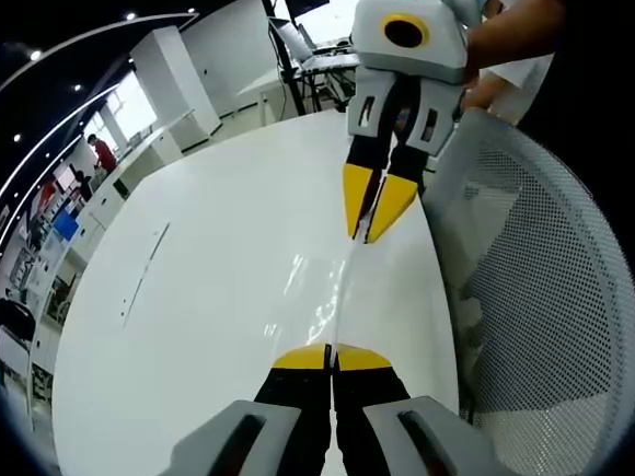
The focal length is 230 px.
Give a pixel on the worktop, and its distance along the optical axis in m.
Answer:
(211, 290), 0.334 m

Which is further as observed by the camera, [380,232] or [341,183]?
[341,183]

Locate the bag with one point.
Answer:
(337,290)

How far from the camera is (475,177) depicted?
0.226m

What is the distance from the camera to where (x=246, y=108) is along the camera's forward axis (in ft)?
13.217

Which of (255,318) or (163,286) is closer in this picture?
(255,318)

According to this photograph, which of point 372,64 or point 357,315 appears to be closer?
point 372,64

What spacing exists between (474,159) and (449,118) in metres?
0.150

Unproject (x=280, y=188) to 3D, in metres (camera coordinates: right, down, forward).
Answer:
(-0.074, -0.098, 0.453)

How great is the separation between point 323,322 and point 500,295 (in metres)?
0.200

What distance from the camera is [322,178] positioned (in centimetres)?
43.3

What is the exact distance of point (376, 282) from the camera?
10.58 inches

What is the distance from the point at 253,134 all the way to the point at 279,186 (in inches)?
16.31

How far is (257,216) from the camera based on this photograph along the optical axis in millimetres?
416

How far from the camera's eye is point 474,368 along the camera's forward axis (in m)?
0.174

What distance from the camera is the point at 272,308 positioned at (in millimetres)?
287

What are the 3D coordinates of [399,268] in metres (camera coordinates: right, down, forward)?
(0.100, 0.038, 0.271)

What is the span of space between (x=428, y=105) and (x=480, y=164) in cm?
15.2

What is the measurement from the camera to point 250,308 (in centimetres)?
29.5
